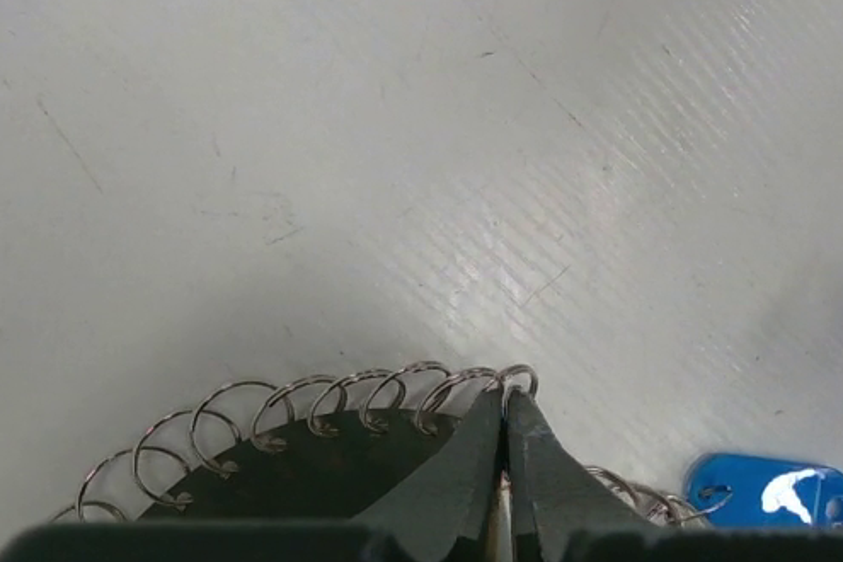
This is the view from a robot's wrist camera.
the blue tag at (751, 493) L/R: right
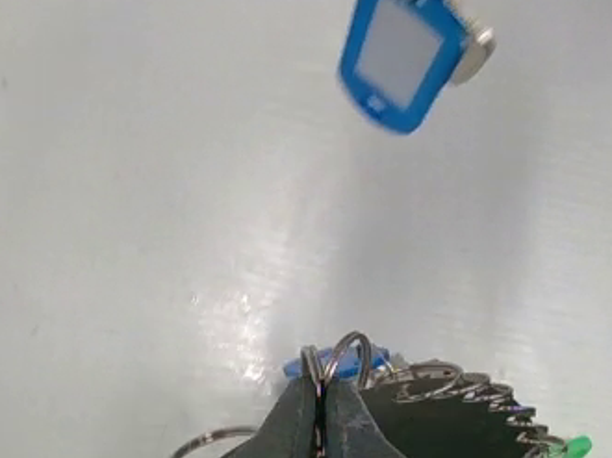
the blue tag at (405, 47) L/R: right
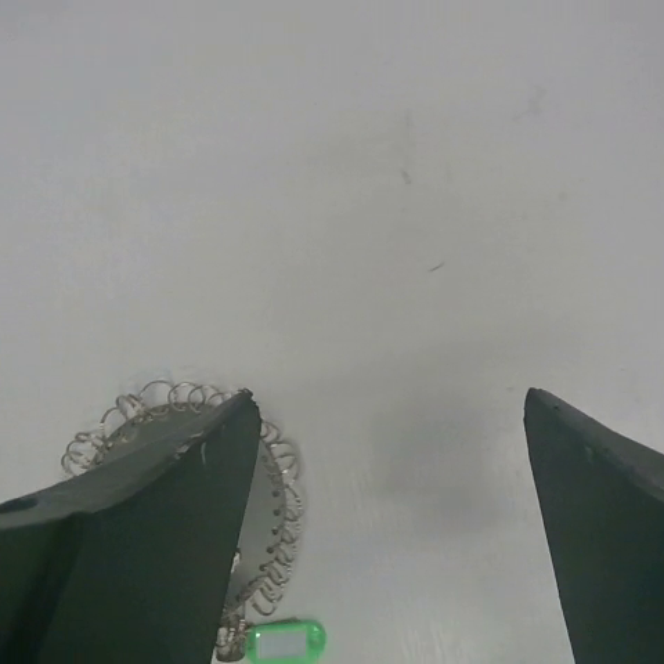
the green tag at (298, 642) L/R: left
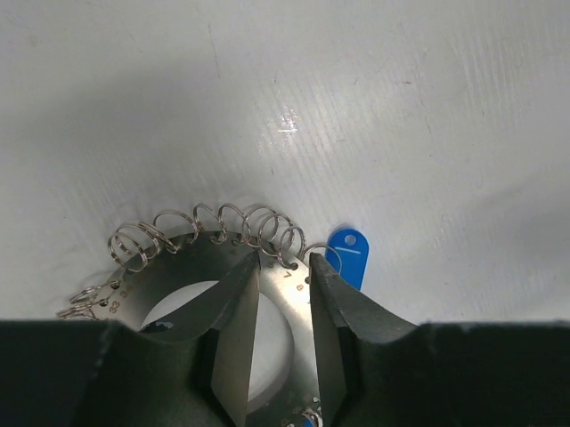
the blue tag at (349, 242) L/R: right
